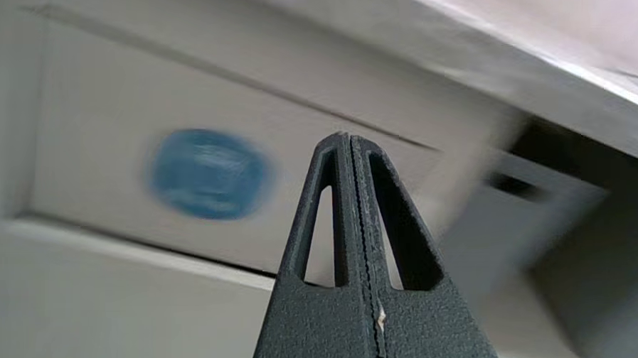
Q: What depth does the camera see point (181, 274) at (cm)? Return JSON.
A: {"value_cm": 43.4}
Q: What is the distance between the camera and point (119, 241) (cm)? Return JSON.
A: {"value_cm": 41.6}
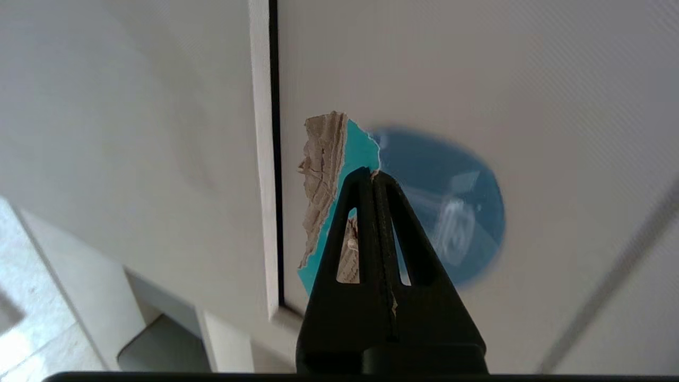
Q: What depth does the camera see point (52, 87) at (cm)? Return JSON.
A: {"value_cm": 30.1}
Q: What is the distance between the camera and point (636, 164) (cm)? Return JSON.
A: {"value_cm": 13.5}
